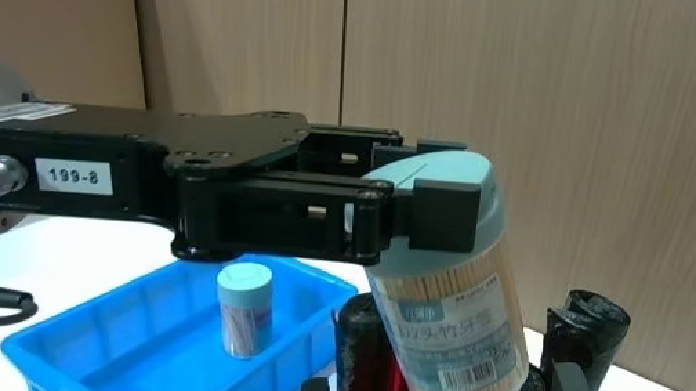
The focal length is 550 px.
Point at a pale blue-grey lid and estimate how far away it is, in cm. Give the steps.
Pixel: (243, 281)
Endpoints: (218, 285), (271, 285)
Apparent size = 271 − 218 = 53 px
Physical size ≈ 4.6 cm
Depth = focal length × physical size ÷ apparent size = 550 × 4.6 ÷ 53 = 47.7 cm
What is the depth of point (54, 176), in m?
0.146
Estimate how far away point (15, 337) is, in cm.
41.9
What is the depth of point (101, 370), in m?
0.482
